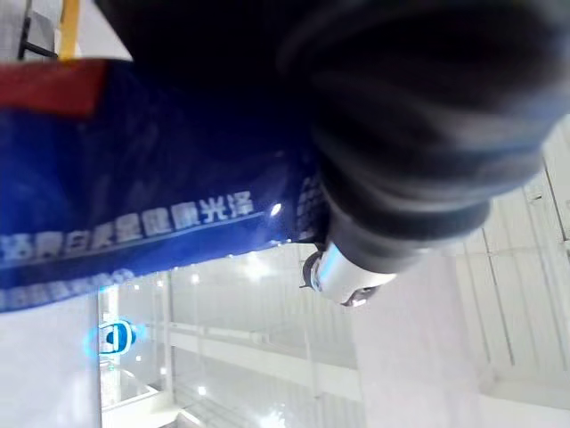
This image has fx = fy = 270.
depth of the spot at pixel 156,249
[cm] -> ~10.1 cm.
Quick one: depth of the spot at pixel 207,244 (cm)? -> ~10.6 cm.
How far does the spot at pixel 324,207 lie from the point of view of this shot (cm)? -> ~11.8 cm.
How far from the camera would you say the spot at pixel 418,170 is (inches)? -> ~2.8 in.
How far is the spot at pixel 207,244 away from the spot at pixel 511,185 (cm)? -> ~9.9 cm.
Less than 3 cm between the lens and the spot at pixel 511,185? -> No.
